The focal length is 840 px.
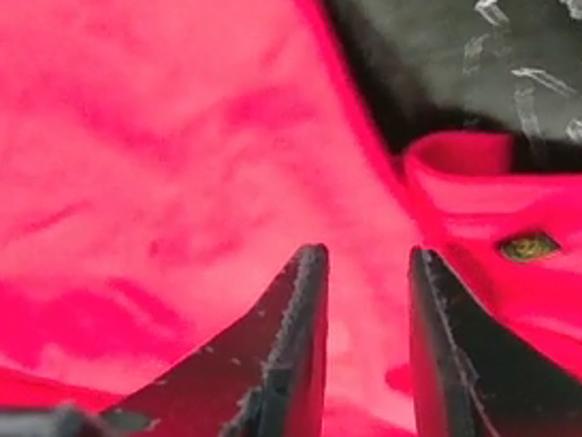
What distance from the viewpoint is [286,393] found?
87mm

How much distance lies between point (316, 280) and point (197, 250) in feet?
0.60

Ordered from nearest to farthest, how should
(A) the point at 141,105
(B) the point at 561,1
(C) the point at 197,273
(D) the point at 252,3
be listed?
1. (B) the point at 561,1
2. (D) the point at 252,3
3. (A) the point at 141,105
4. (C) the point at 197,273

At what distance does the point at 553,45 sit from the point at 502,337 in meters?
0.17

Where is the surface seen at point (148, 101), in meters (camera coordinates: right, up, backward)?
(-0.048, 0.040, -0.290)

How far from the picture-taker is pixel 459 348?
0.10m

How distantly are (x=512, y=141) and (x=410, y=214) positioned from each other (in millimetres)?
45

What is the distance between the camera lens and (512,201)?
25.0cm

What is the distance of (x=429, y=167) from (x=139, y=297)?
0.13 meters

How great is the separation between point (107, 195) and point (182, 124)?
0.149 feet

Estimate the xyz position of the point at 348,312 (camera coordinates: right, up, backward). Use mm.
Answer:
(20, -31, -279)

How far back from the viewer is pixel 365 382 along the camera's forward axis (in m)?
0.29

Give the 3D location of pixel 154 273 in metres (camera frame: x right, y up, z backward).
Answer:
(-0.050, -0.020, -0.320)

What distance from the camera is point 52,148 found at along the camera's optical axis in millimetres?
313

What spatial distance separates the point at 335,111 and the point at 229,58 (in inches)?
1.60

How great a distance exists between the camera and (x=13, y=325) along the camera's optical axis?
0.35 meters

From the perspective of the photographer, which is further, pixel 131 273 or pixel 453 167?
pixel 131 273

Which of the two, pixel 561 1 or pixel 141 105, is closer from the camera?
pixel 561 1

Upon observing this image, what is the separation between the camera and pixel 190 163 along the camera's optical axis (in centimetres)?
29.2

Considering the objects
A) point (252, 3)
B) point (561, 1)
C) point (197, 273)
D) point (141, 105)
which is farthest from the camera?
point (197, 273)

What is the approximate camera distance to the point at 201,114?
0.929ft

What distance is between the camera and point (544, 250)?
0.26 metres
